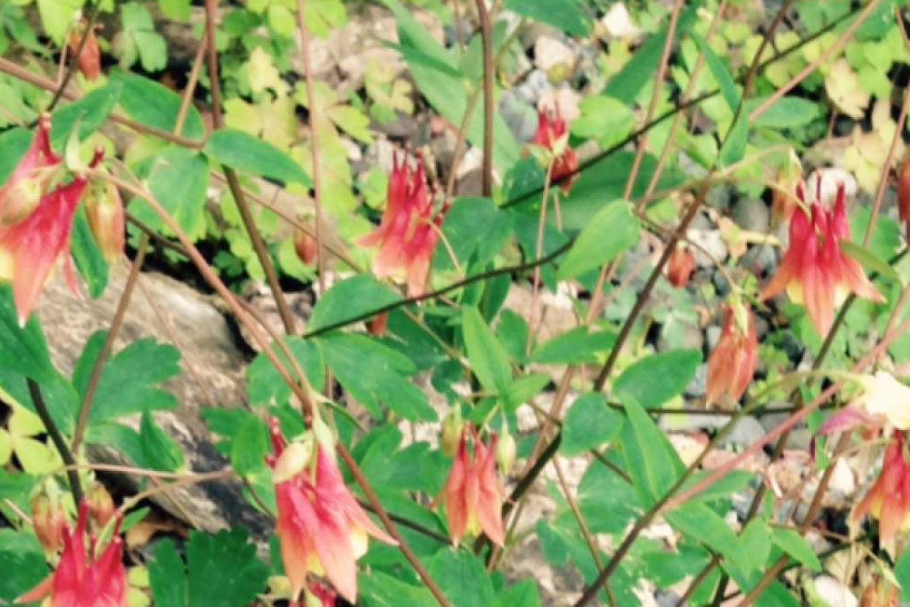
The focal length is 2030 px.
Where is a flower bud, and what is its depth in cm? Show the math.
Position in the image: (105, 218)
Edges: (98, 179), (114, 260)
Size in the image = sqrt((114 - 98)^2 + (260 - 179)^2) = 83 px
True size ≈ 1.7 cm
Depth = focal length * true size / size in the image = 2030 * 1.7 / 83 = 41.6 cm
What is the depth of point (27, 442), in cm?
68.4
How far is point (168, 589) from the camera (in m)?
0.519
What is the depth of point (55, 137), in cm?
38.5
